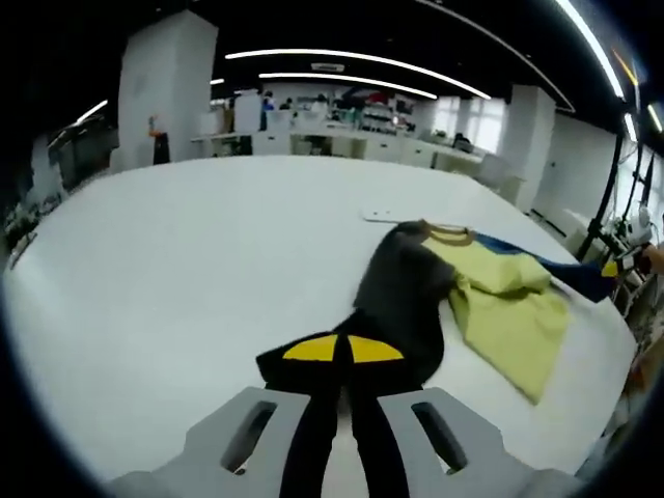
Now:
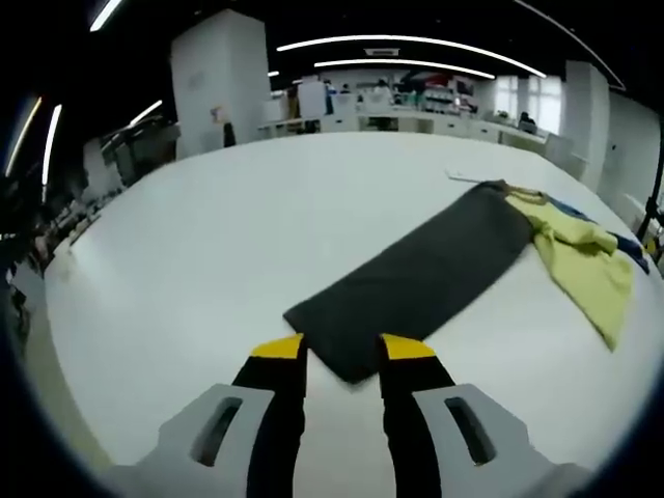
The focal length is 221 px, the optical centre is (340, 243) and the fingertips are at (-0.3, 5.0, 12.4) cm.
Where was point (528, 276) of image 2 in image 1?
[447, 335]
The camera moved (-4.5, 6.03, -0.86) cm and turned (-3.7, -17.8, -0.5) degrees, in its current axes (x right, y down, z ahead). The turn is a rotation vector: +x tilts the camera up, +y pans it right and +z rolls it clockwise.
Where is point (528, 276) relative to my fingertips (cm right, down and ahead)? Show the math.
Match in image 1: (447, 335)
Lens distortion: too large to triangulate
Depth by eye ≈ 17.8 cm
Right of the camera ≈ 21.1 cm
Down from the camera ≈ 3.7 cm
From the fingertips = (right, down, depth) - fingertips = (21.1, 3.7, 17.8) - (-0.3, 5.0, 12.4) = (21.4, -1.3, 5.4) cm
Between the fingers? no
